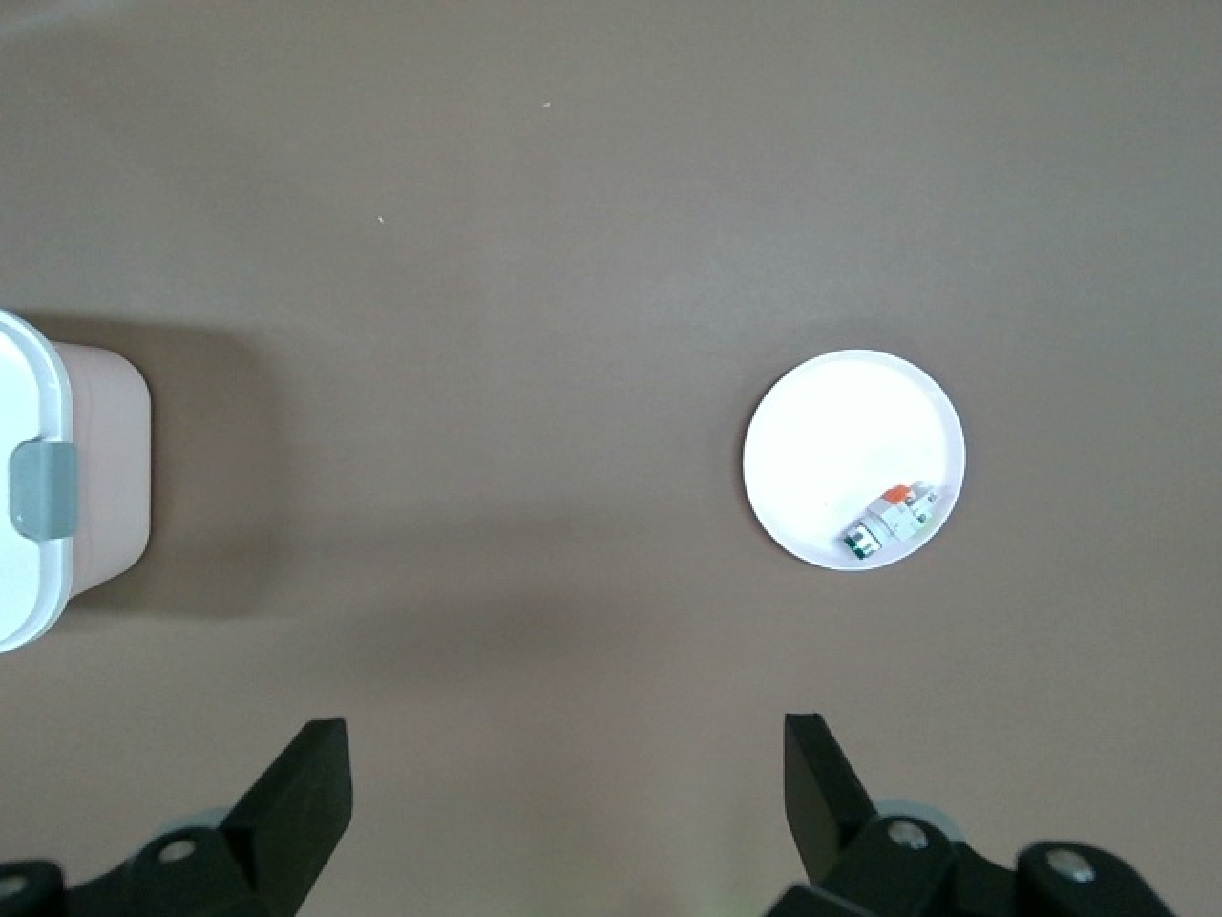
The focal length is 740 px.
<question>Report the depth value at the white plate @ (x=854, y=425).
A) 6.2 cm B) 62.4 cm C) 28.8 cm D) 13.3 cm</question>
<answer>B)</answer>
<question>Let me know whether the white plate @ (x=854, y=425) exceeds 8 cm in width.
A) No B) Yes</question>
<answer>B)</answer>
